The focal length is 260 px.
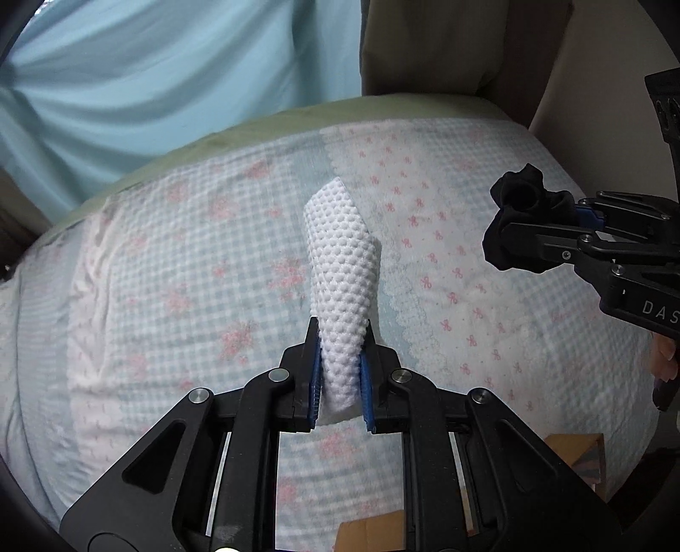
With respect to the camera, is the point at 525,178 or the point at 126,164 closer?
the point at 525,178

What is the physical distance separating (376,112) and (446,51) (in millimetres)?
259

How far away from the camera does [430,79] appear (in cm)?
50.3

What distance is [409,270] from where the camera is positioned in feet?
1.054

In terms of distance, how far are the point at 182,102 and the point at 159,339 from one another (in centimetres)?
62.3

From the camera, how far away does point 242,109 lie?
630 mm

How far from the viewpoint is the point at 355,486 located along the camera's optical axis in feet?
0.682

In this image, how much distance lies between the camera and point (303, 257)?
0.333m

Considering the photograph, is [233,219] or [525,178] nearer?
[525,178]

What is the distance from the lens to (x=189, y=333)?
286 millimetres

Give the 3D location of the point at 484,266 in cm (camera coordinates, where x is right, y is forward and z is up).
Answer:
(19.6, 32.0, -0.7)

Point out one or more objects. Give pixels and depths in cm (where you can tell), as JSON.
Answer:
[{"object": "white dimpled cloth", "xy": [341, 271]}, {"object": "black sock", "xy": [519, 217], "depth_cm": 11.1}, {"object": "cardboard box", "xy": [583, 459]}]

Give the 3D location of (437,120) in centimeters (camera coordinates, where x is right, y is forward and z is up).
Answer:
(20.0, 46.0, 29.0)

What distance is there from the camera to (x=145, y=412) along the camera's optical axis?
0.232 m

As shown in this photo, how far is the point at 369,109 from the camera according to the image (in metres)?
0.475

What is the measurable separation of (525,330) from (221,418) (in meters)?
0.356

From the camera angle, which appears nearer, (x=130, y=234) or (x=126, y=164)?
(x=130, y=234)

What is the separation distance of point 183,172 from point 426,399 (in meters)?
0.504
